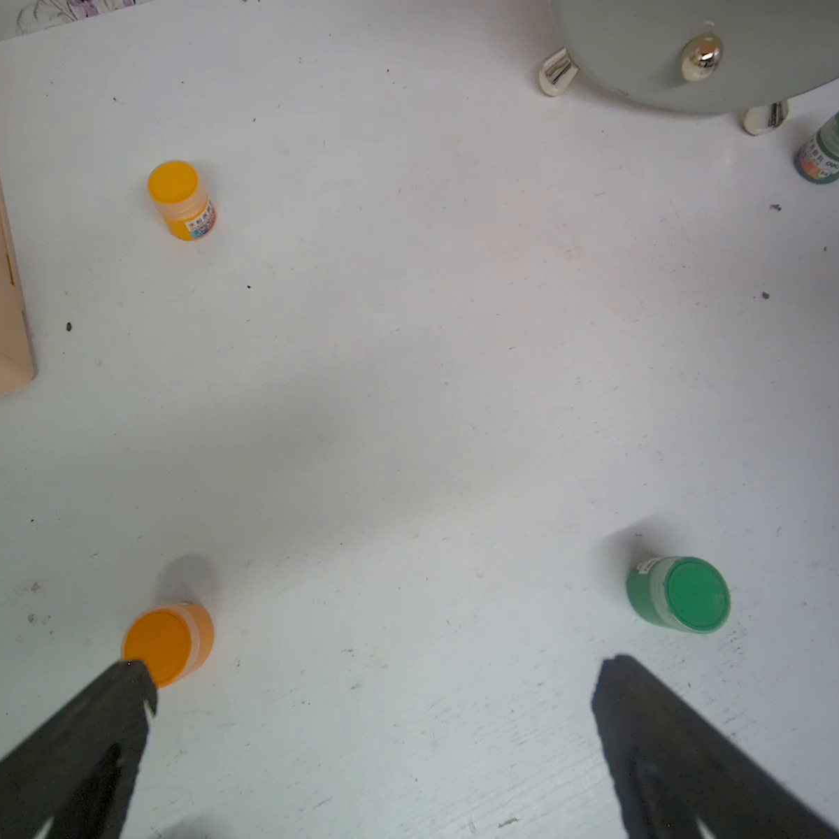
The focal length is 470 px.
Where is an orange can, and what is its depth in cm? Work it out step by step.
Location: (173, 644)
Edges: (151, 610), (188, 674)
Apparent span = sqrt((188 - 151)^2 + (674 - 610)^2) = 74 px
Physical span: about 3.2 cm
Depth = focal length * physical span / apparent span = 470 * 3.2 / 74 = 20.3 cm
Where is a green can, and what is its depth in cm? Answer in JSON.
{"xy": [683, 592], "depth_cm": 22.7}
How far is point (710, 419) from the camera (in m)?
0.288
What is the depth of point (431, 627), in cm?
25.2
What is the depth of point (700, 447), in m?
0.283
